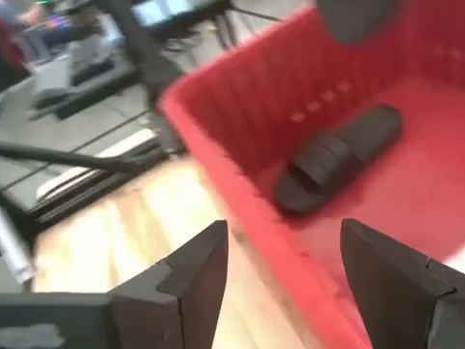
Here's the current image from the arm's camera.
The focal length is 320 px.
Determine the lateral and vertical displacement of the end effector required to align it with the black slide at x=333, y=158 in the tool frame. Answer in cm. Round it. right: 10 centimetres, then down: 8 centimetres
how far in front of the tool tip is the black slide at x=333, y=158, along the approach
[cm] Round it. about 33 centimetres
